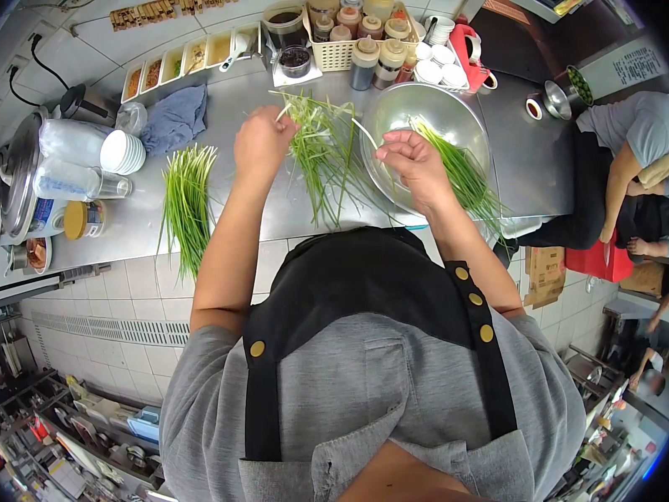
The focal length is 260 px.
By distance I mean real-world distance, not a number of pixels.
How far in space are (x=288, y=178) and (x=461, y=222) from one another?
0.40 meters

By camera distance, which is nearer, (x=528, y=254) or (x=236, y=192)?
(x=236, y=192)

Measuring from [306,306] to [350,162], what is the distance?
0.45 m

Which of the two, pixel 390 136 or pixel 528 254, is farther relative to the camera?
pixel 528 254

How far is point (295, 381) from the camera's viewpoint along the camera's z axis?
0.17 m

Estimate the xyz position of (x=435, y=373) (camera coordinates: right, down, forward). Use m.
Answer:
(0.079, 0.094, 0.172)

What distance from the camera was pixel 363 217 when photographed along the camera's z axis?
0.59 m

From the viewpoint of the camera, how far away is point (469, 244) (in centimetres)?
31.4

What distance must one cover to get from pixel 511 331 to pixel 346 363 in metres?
0.17

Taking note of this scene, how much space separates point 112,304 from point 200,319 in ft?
6.23

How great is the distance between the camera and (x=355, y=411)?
15.4 cm

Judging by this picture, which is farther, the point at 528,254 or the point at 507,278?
the point at 528,254

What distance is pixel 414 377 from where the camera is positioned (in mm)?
171

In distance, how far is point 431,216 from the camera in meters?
0.34

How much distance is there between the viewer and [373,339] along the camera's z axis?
0.646 ft

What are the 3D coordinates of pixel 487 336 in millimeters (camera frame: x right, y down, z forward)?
(134, 74, 186)

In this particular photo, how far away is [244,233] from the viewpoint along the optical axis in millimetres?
337

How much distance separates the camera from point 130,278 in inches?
53.61

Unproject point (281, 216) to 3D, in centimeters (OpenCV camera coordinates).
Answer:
(-12.5, -8.3, 59.7)

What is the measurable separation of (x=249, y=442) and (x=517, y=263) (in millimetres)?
1892

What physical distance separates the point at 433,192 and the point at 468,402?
0.817ft
